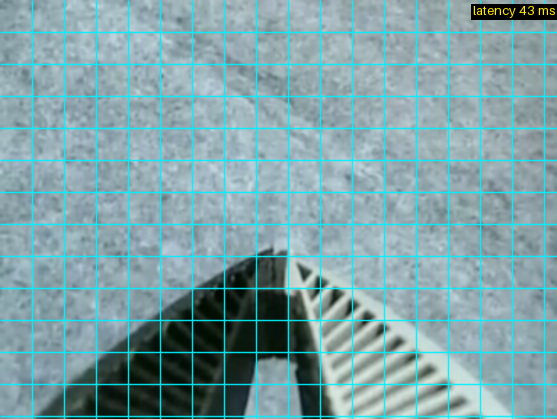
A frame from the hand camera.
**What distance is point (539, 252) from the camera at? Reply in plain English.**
Looks like 17.7 centimeters.

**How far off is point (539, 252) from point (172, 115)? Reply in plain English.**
10.4 centimeters or so.

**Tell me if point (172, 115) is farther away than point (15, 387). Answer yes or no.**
Yes.

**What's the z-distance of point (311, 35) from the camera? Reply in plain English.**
It's roughly 19.2 centimeters from the lens.

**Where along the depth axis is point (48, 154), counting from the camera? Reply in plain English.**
17.1 centimeters.

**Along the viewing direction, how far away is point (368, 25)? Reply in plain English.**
That's 19.6 centimeters.

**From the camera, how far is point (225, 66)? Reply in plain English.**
Depth: 18.5 centimeters.

